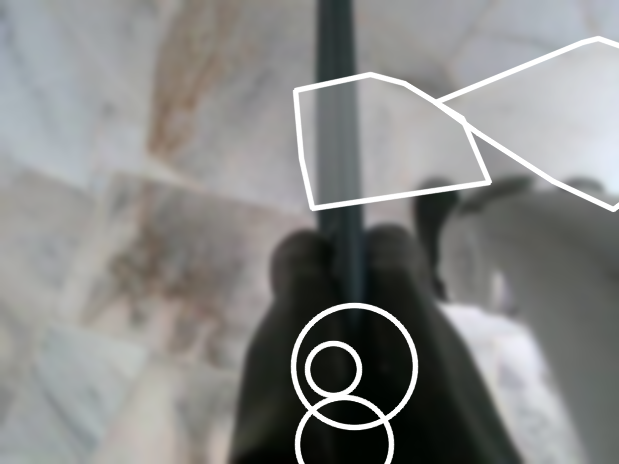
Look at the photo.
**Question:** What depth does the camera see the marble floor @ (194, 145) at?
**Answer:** Somewhere near 64.8 centimeters.

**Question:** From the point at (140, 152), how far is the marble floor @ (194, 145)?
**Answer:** That's roughly 10.1 centimeters.

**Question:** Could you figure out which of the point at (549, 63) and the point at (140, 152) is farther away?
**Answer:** The point at (140, 152) is more distant.

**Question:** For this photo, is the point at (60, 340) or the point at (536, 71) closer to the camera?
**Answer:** The point at (536, 71), I think.

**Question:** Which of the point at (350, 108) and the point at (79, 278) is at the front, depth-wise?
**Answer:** The point at (350, 108) is nearer.

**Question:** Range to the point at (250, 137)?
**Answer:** The depth is 63.2 centimeters.

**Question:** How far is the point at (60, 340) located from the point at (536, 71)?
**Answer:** Just about 94.9 centimeters.

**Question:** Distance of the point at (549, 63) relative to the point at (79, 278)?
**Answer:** Roughly 86.3 centimeters.

